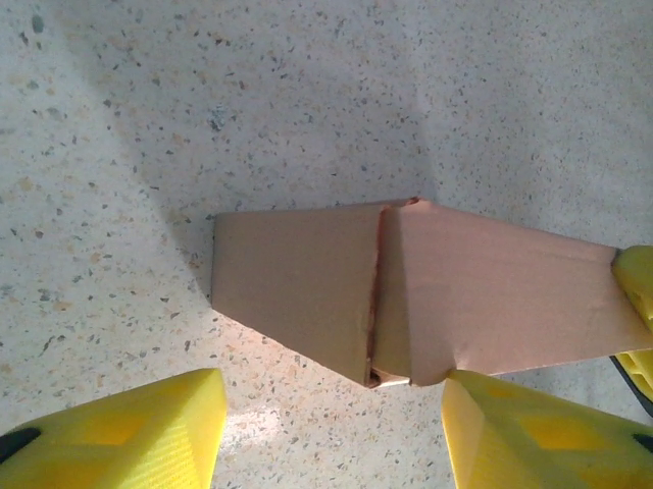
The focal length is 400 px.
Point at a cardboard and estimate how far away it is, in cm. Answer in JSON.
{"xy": [391, 292], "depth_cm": 8.8}
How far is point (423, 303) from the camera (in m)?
0.088
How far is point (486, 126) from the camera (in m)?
0.273
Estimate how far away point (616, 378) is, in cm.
44.5
